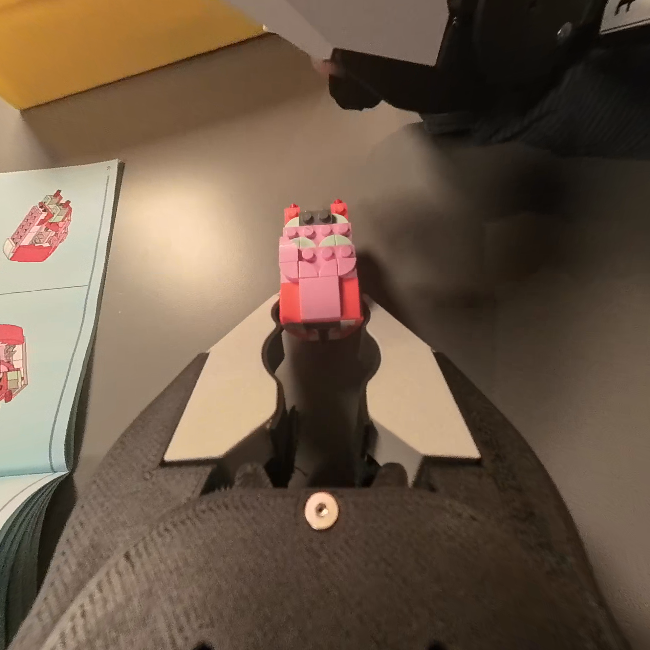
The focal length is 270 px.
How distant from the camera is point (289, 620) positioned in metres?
0.039

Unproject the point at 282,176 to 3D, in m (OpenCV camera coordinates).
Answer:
(-0.028, -0.100, 0.184)

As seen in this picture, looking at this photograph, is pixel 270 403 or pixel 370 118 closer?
pixel 270 403

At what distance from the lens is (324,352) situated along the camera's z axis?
148 millimetres

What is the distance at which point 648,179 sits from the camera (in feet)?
0.560

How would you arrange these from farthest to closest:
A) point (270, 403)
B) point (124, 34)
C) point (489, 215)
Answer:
1. point (124, 34)
2. point (489, 215)
3. point (270, 403)

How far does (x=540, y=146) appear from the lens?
0.580 ft

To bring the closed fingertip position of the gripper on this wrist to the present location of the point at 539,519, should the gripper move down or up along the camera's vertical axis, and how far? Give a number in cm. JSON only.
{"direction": "down", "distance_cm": 5.3}

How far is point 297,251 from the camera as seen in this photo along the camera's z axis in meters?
0.116

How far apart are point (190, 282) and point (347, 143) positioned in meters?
0.142

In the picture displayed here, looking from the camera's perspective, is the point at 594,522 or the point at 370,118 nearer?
the point at 594,522

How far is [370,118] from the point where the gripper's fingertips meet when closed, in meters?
0.144

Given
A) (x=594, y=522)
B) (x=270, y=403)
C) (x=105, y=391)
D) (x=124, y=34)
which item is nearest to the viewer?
(x=270, y=403)

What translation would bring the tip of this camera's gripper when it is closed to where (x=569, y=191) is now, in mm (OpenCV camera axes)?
(153, -69, 19)

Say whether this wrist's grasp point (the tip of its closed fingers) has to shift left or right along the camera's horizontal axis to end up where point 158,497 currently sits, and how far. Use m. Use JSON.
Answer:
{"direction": "left", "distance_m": 0.034}

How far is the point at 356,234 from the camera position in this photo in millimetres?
169

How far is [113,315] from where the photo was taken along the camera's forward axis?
0.160 metres

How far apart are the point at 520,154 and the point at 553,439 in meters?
0.177

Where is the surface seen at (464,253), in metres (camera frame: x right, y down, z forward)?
(0.083, -0.042, 0.162)

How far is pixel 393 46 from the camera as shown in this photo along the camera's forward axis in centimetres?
9.6

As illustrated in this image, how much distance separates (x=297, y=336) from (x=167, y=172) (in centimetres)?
15.6

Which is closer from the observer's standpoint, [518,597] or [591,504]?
[518,597]

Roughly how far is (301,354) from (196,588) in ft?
0.360

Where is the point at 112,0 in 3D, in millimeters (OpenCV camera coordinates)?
(-137, -209, 176)

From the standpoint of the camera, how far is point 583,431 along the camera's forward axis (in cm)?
13.1

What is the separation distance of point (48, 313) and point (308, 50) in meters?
0.191
